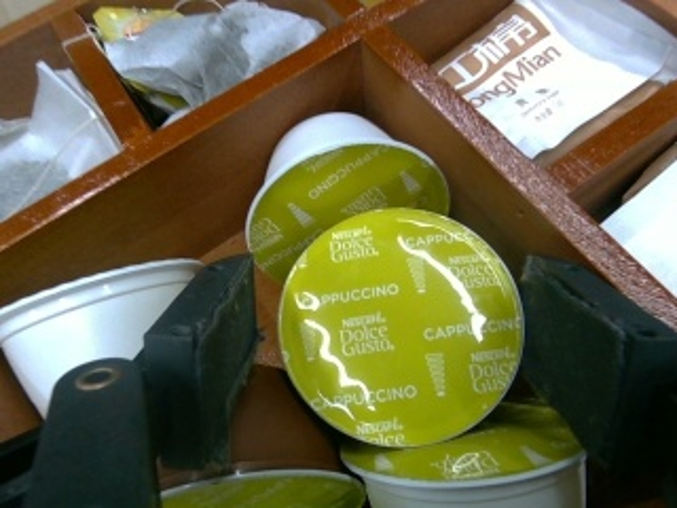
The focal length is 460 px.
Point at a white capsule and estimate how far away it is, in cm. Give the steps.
Pixel: (81, 322)
Endpoints: (10, 369), (175, 258)
Size in pixels = sqrt((175 - 10)^2 + (369 - 258)^2) = 199 px
Actual size ≈ 4.4 cm
Distance = focal length * actual size / size in pixels = 460 * 4.4 / 199 = 10.2 cm
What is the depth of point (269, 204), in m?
0.11
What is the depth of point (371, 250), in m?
0.08
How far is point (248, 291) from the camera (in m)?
0.09
